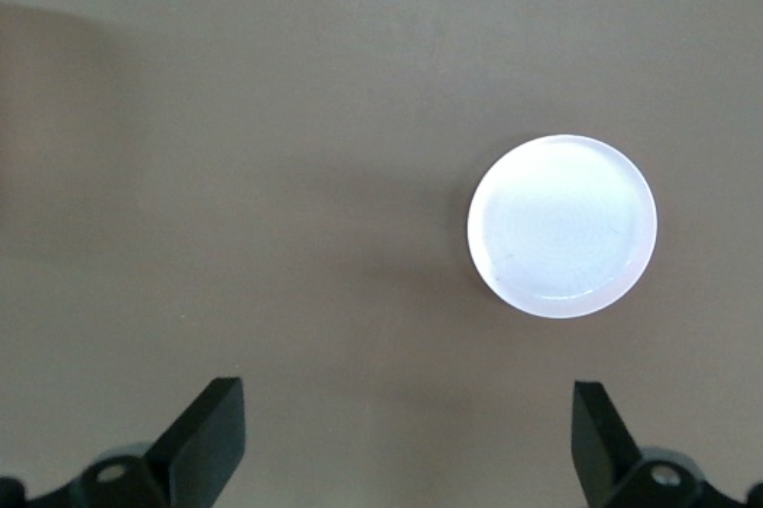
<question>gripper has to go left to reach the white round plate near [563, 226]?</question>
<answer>no</answer>
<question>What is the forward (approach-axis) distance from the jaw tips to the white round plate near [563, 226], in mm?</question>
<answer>about 399 millimetres</answer>
